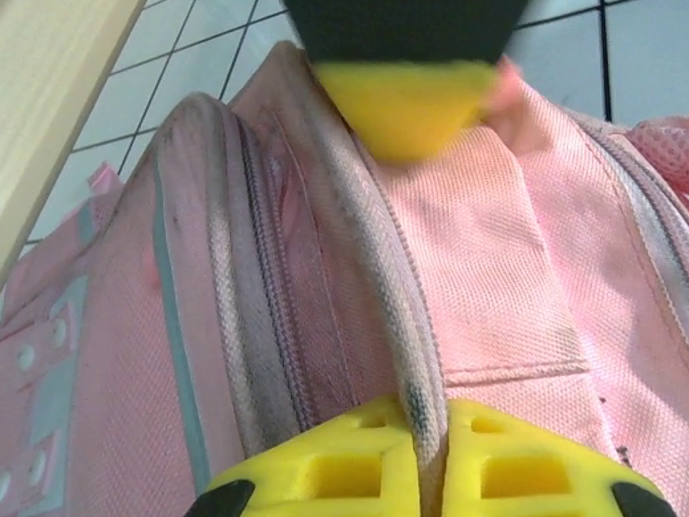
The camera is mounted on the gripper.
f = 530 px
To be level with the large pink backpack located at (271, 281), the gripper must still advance 3.0 cm.
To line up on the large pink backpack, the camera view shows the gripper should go up.
